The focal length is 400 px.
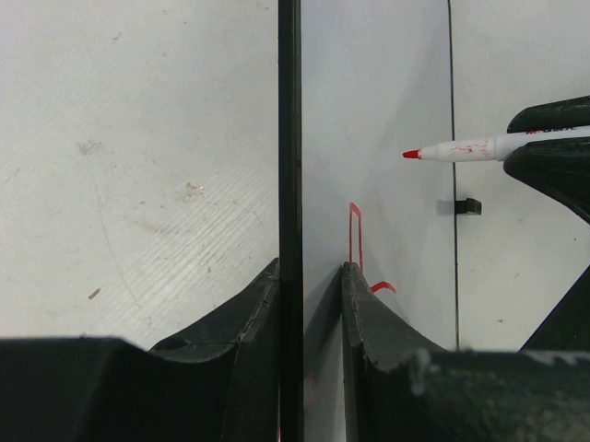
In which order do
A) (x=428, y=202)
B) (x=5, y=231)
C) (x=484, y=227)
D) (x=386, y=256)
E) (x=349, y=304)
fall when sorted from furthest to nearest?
(x=484, y=227) > (x=5, y=231) > (x=428, y=202) > (x=386, y=256) > (x=349, y=304)

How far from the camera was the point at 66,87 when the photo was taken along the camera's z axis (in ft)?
1.193

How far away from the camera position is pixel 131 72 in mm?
368

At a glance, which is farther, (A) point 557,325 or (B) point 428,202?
(A) point 557,325

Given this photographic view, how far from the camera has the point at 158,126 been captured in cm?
36.9

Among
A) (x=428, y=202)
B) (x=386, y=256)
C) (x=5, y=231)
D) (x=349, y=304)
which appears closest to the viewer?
(x=349, y=304)

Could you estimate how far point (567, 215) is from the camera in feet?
1.322

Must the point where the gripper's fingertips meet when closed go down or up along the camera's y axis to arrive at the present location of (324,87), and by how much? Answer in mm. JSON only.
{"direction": "up", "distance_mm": 67}

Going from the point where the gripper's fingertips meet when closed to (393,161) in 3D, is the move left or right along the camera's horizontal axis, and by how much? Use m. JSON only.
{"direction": "right", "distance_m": 0.044}

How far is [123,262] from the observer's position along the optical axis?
364 mm

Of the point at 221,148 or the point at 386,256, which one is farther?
the point at 221,148

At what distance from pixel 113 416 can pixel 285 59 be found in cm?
11.5

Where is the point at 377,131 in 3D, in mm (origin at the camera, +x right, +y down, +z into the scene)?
(39, -43, 187)

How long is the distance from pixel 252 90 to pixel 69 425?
372 mm

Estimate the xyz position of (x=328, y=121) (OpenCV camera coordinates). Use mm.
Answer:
(12, -36, 144)

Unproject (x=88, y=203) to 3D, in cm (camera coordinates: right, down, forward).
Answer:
(-17.9, -1.6, 36.3)

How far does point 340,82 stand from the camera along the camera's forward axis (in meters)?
0.155

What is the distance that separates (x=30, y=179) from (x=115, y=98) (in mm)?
100

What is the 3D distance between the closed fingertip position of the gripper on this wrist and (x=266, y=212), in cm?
23.0

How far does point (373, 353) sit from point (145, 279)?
0.332 metres

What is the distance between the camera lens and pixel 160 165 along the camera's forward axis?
1.209 feet

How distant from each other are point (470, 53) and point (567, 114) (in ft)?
1.030

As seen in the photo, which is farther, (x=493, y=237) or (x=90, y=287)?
(x=493, y=237)

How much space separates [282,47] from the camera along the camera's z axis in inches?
5.05

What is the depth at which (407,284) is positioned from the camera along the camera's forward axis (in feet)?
0.709

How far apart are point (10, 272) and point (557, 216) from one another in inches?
20.71

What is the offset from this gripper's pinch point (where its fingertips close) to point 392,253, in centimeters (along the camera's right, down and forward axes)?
(4.2, -0.2, 4.8)
